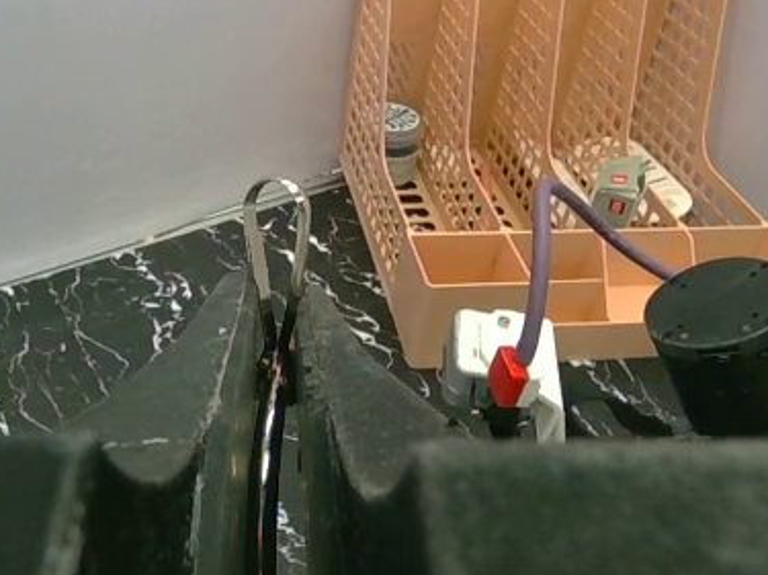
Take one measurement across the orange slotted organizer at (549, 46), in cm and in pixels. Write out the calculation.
Actual span ~ 36.2 cm
Edge pixels: (342, 148), (709, 86)
Apparent span = sqrt((709 - 342)**2 + (148 - 86)**2) = 372 px
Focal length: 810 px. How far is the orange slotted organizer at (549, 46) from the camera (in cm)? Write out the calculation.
Distance = focal length * actual span / apparent span = 810 * 36.2 / 372 = 78.8 cm
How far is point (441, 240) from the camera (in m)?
0.643
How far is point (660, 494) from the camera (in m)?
0.032
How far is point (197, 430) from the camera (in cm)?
7.9
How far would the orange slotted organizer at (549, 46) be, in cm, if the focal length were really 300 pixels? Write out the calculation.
Distance = focal length * actual span / apparent span = 300 * 36.2 / 372 = 29.2 cm
